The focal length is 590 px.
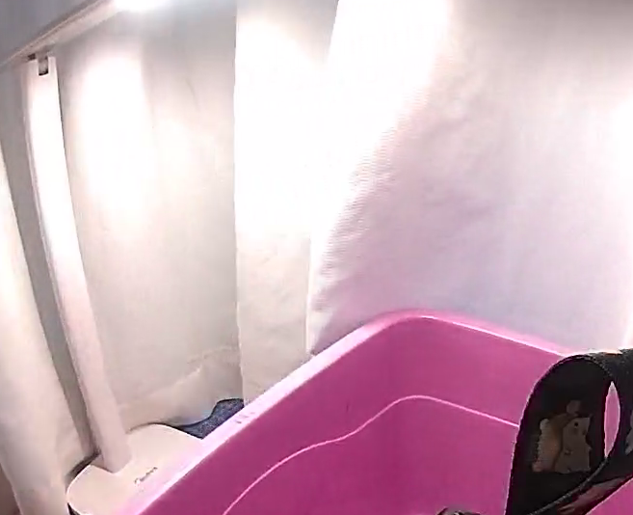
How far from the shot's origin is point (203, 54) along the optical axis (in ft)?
1.575

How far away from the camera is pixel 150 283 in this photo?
532mm

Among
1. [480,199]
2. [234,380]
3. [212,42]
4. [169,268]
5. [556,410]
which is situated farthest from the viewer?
[234,380]

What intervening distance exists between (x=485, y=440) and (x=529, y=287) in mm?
119

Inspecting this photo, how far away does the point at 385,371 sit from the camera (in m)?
0.414

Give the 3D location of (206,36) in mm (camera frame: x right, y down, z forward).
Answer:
(-98, -189, 471)

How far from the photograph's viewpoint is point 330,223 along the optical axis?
15.43 inches

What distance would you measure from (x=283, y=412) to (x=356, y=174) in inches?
6.02

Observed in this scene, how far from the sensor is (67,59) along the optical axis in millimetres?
413

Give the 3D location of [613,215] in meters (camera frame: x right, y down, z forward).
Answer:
(0.195, -0.036, 0.364)

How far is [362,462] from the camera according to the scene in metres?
0.411

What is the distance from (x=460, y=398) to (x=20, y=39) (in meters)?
0.437

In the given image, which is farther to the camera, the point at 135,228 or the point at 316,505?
the point at 135,228

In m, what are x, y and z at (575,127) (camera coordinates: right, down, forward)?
(0.164, -0.094, 0.363)

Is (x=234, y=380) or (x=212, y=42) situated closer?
(x=212, y=42)

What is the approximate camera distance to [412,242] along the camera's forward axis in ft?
1.318

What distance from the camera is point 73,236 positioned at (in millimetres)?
455

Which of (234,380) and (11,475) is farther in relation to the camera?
(234,380)

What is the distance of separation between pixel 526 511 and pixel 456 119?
1.010 ft

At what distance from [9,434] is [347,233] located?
1.028 feet

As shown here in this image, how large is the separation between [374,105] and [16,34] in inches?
10.85

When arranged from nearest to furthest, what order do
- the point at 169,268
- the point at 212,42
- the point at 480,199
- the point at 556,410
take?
the point at 556,410 → the point at 480,199 → the point at 212,42 → the point at 169,268

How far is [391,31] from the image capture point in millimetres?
354
